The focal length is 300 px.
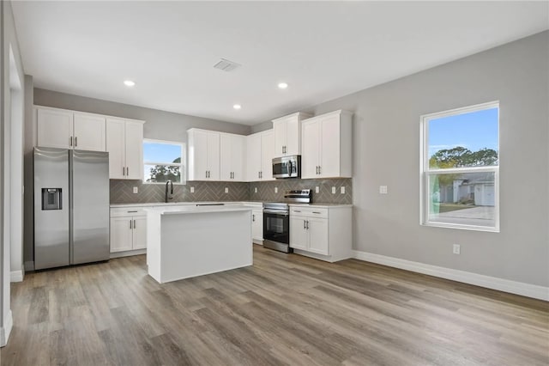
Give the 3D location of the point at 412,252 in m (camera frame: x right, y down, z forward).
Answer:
(1.94, 0.97, 4.18)

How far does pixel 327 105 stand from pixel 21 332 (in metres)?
5.06

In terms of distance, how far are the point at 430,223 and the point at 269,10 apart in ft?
10.8

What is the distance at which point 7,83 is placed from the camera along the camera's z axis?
2334mm

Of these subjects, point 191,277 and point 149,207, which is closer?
point 191,277

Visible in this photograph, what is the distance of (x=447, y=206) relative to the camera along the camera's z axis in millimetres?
3941

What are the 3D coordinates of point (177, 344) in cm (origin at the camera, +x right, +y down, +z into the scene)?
(-73, 120, 222)

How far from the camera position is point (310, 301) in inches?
119

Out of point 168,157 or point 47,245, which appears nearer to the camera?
point 47,245

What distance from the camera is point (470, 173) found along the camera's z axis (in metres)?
3.71

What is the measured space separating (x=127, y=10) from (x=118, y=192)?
3.69 metres

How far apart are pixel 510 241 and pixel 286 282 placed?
2.57m

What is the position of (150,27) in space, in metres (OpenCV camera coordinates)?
(-1.25, -1.56, 2.99)

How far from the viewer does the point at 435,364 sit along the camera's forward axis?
1.96 m

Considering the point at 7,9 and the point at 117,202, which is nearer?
the point at 7,9

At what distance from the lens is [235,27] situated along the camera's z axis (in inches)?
118

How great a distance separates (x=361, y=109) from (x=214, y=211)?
2.92 metres

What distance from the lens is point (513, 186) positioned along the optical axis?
3.27 meters

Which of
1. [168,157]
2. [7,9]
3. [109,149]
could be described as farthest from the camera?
[168,157]

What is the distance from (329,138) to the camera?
5020 millimetres

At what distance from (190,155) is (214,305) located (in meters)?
4.07

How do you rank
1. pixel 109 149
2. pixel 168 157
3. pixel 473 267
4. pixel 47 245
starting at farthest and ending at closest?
pixel 168 157 → pixel 109 149 → pixel 47 245 → pixel 473 267

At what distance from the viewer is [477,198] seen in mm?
3646
